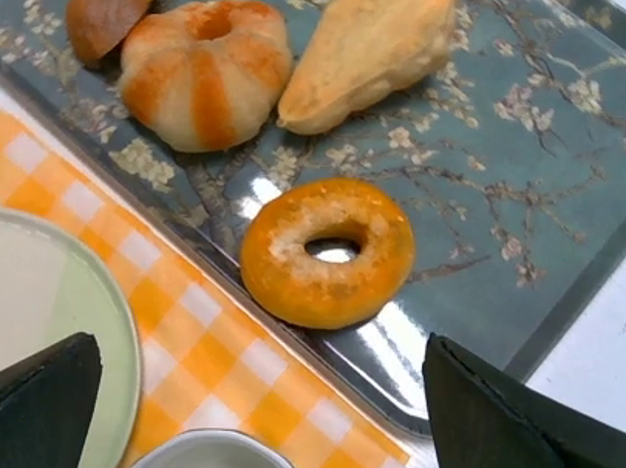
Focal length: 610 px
Could you estimate how far point <598, 213> is from the camera?
A: 38.7 centimeters
B: 4.8 centimeters
C: 19.4 centimeters
D: 9.7 centimeters
A: 38.7 centimeters
Could you estimate how far point <220, 167> is from the camera?
A: 76.7 centimeters
B: 300.4 centimeters
C: 38.7 centimeters
D: 151.8 centimeters
C: 38.7 centimeters
How distant is point <39, 306> from point <220, 167>?
A: 60.2 centimeters
B: 28.9 centimeters
C: 13.9 centimeters
C: 13.9 centimeters
What's the spatial distance between point <598, 213> and point <37, 283>?
A: 34.7 centimeters
B: 64.8 centimeters
C: 120.8 centimeters
D: 18.6 centimeters
A: 34.7 centimeters
Distance, point <105, 149> to point <354, 173>?
A: 16.1 centimeters
B: 9.1 centimeters
C: 2.9 centimeters
D: 5.1 centimeters
A: 16.1 centimeters
distance camera point <37, 283>
A: 7.7 centimeters
B: 16.5 centimeters
C: 35.3 centimeters
C: 35.3 centimeters
